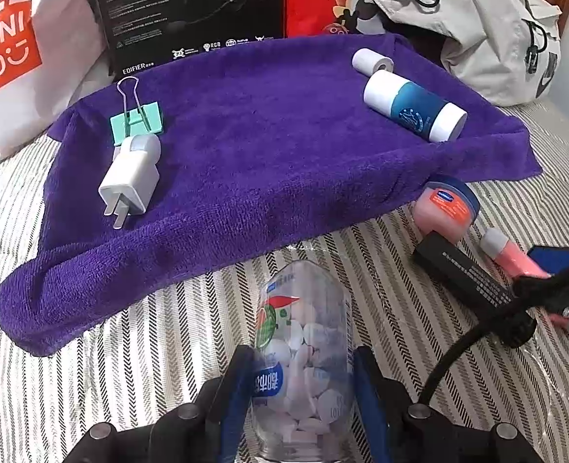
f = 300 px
which one is more distant the green binder clip near 135,118 or the white plug adapter near 141,147
green binder clip

What distance is there between the striped bedspread near 135,379 and the green binder clip near 135,118 in centimetres?
18.8

hey which is further back, the spot at 343,232 or the striped bedspread near 135,379
spot at 343,232

I'd like the distance from the camera to the spot at 497,141. [centimetres]
16.0

Which is further into the scene, the spot at 83,256 or the spot at 215,385?
spot at 83,256

Less than 6.6 cm from the camera: is that where the spot at 454,364 is? Return a boolean.
False

